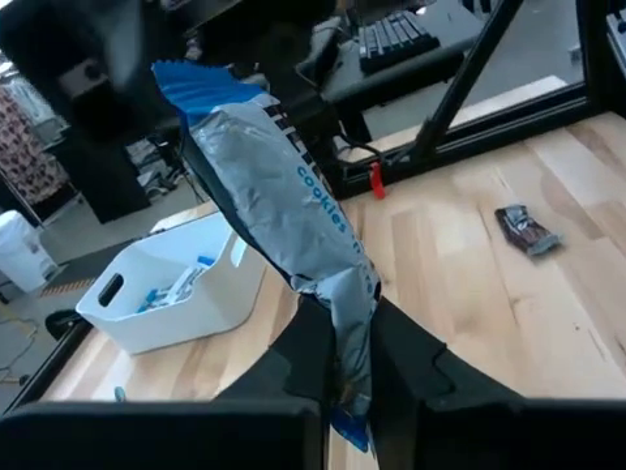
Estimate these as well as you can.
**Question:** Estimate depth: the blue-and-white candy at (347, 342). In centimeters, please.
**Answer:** It's roughly 9.0 cm from the lens.

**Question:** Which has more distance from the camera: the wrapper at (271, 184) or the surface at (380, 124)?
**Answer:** The surface at (380, 124) sits farther back.

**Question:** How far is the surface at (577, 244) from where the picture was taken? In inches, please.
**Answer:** The surface at (577, 244) sits about 13.9 in away.

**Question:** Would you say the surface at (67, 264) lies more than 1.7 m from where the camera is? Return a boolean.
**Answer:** True

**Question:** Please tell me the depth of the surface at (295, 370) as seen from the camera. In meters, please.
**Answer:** It's roughly 0.067 m from the lens.

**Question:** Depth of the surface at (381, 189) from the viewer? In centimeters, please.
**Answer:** The depth is 56.0 cm.

